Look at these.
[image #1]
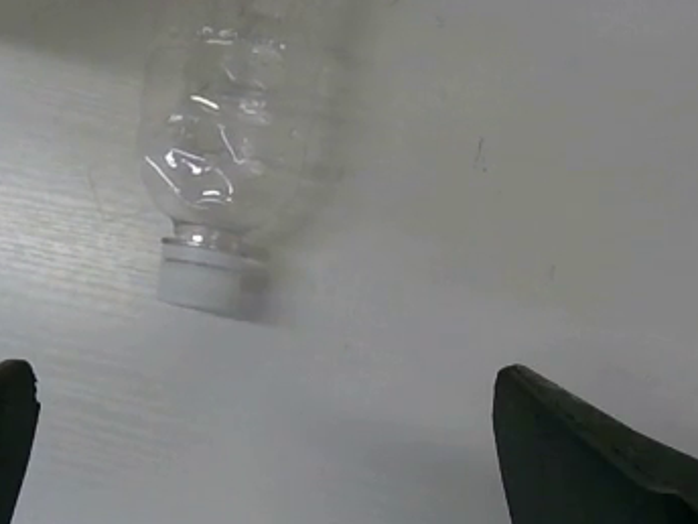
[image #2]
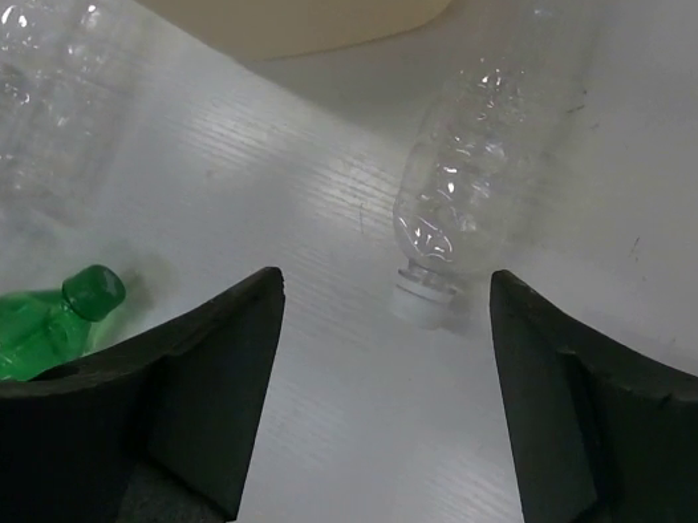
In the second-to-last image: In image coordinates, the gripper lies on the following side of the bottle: right.
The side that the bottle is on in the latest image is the right.
